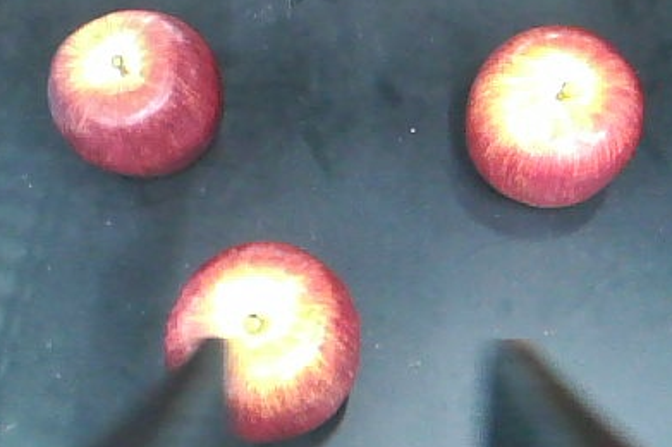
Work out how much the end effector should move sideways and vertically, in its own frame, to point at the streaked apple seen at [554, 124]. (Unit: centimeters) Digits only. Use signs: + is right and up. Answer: [8.3, -3.6]
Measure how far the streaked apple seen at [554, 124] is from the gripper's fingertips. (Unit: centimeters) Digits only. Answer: 26.6
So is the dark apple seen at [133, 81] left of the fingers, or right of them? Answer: left
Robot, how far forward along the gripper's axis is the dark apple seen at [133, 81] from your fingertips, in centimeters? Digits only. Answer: 27.1
